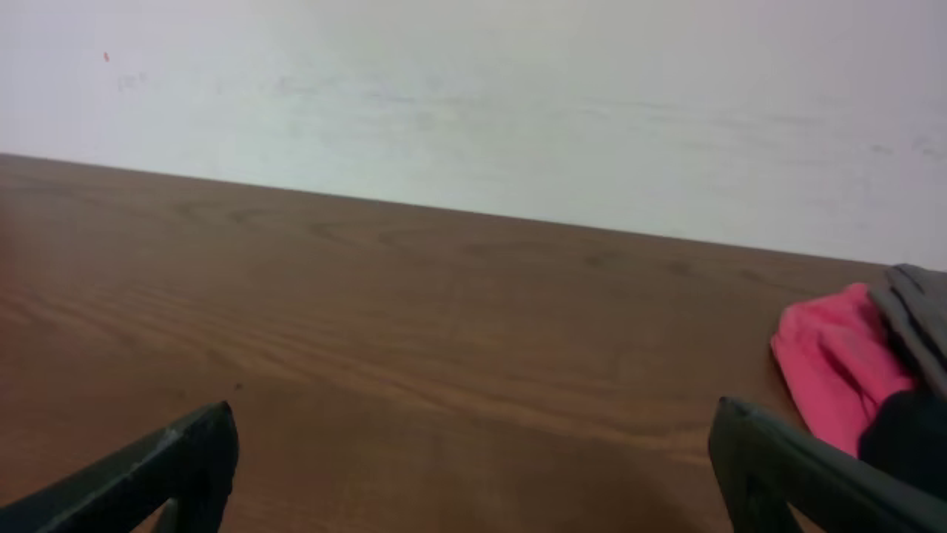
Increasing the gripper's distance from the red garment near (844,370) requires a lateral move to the left.
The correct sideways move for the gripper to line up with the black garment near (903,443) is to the right.
